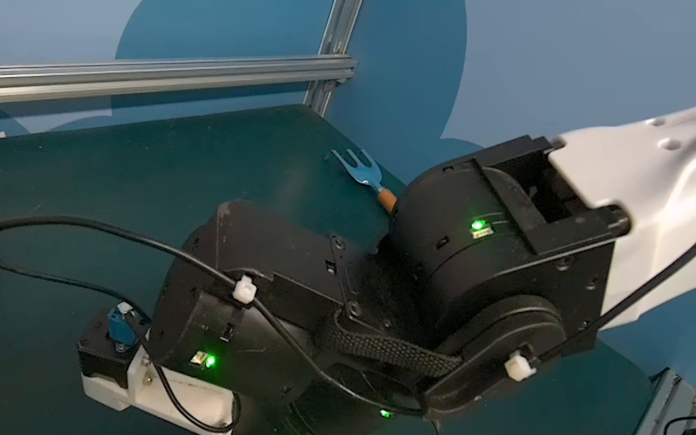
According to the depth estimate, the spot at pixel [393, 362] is 18 cm from the camera.
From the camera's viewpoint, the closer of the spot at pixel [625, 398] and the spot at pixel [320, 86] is the spot at pixel [625, 398].
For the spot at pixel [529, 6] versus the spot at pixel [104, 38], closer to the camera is the spot at pixel [104, 38].
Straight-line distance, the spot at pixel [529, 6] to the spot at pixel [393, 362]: 65 cm.
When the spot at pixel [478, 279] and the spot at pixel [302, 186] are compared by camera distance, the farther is the spot at pixel [302, 186].
